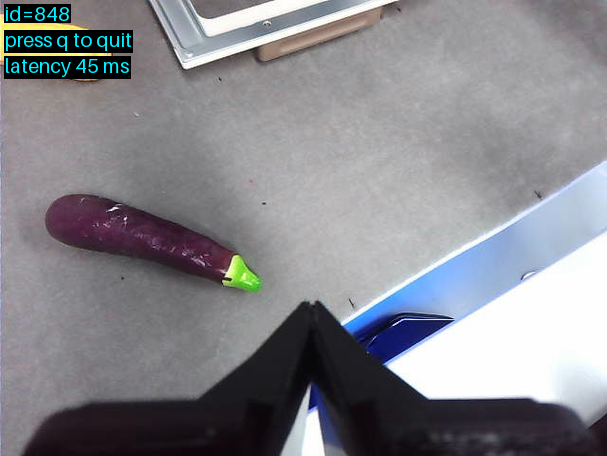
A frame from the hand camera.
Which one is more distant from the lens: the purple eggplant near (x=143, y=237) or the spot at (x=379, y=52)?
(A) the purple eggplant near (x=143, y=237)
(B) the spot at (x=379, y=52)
(B)
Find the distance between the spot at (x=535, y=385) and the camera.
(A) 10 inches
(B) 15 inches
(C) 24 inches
(B)
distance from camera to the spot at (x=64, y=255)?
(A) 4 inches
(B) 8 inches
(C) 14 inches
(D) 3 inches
(C)
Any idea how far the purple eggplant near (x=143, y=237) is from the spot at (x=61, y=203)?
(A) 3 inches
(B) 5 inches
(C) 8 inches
(A)
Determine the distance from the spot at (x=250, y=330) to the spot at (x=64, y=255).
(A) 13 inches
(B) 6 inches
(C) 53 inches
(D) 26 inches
(B)
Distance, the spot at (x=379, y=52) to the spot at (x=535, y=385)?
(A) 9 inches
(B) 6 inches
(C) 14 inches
(C)
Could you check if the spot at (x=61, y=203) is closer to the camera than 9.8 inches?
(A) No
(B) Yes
(A)
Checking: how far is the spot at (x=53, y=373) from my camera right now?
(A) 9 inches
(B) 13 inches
(B)
